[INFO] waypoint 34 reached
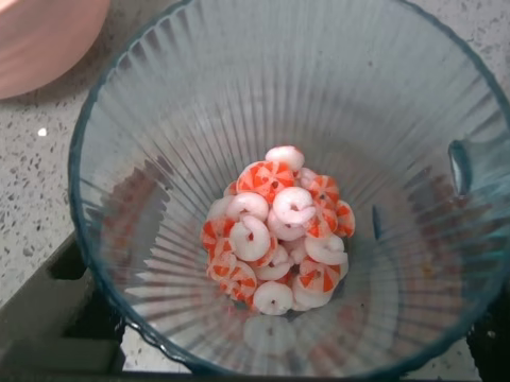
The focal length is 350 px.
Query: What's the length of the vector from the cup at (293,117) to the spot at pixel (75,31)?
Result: 11.1cm
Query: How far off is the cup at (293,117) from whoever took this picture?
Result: 13.1cm
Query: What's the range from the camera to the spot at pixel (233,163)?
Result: 13.8cm
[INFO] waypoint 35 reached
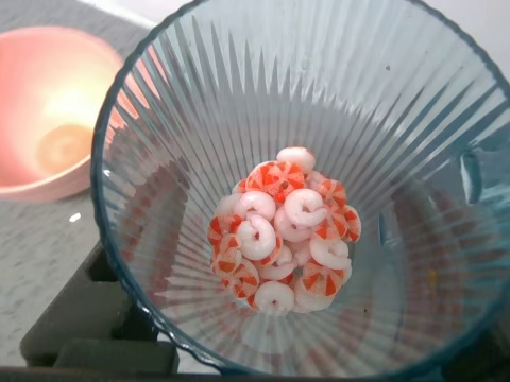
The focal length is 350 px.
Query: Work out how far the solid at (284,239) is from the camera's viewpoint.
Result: 12.7cm
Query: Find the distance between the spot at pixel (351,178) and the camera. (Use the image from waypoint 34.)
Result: 13.7cm
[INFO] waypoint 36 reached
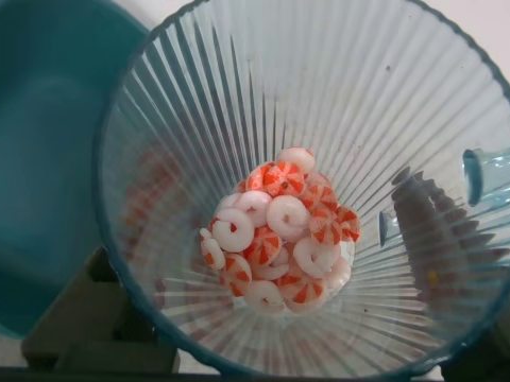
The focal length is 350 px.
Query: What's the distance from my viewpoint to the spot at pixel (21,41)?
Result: 22.4cm
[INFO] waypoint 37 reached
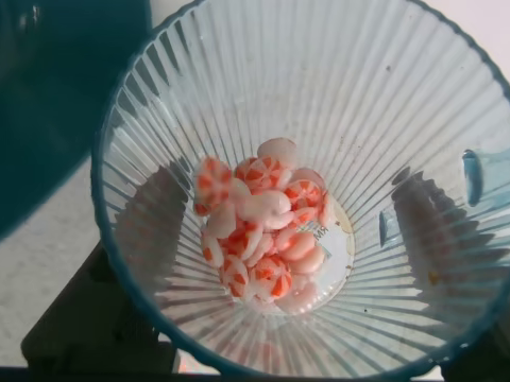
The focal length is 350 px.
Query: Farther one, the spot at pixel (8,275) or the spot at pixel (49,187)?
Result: The spot at pixel (8,275)
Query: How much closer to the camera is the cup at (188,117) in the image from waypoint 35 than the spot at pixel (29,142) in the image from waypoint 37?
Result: 8.0cm
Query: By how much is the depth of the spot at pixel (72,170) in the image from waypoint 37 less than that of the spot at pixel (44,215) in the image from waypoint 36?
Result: 5.6cm
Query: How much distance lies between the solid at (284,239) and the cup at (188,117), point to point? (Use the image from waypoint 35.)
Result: 5.5cm
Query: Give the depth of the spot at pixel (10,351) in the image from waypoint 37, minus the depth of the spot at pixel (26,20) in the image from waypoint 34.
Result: 17.7cm
